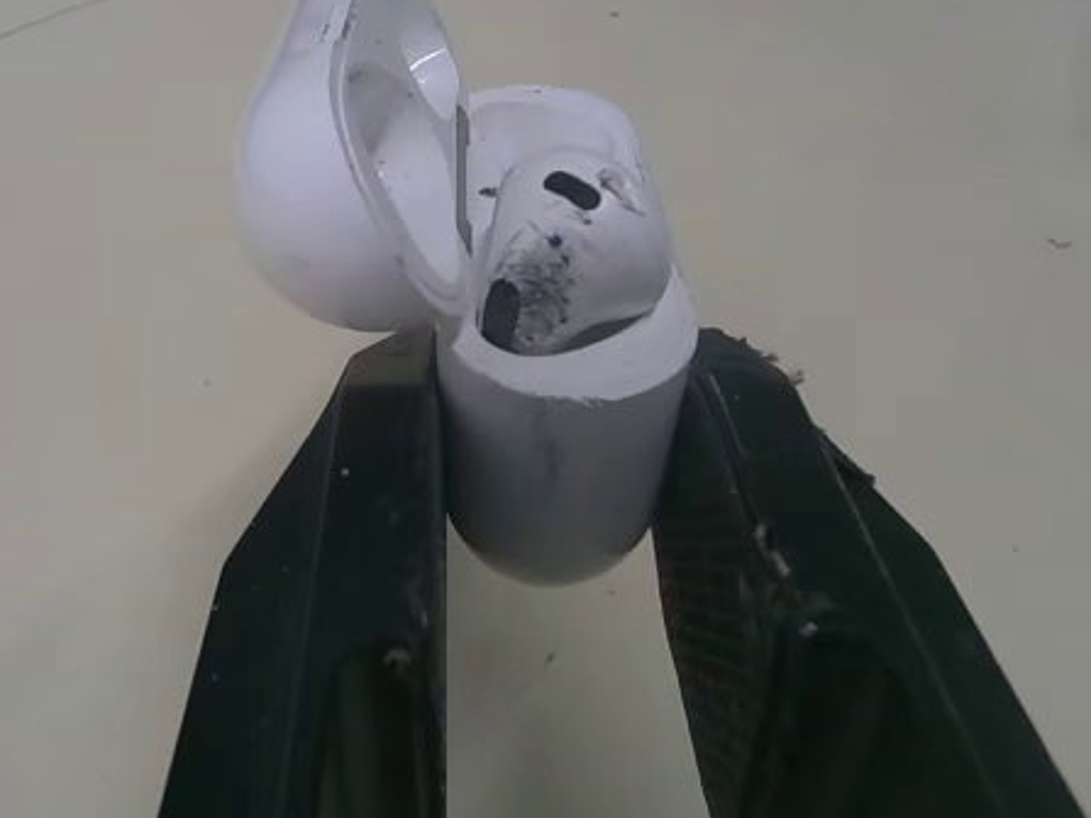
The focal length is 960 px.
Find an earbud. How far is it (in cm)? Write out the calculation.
Location: (577, 247)
Opposite edges: (482, 252), (669, 252)
Size in the image = 669 - 482 = 187 px
Real size ≈ 1.5 cm
Depth = focal length * real size / size in the image = 960 * 1.5 / 187 = 7.7 cm
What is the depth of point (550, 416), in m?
0.070
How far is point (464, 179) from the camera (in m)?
0.079
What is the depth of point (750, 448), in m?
0.068
